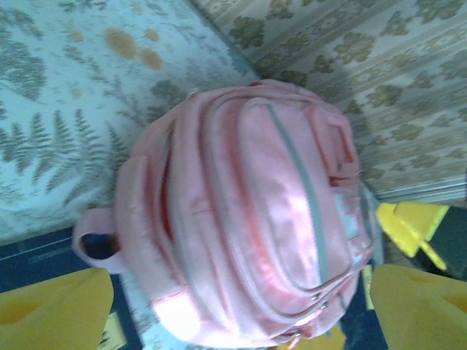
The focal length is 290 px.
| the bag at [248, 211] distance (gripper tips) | 7.5 inches |
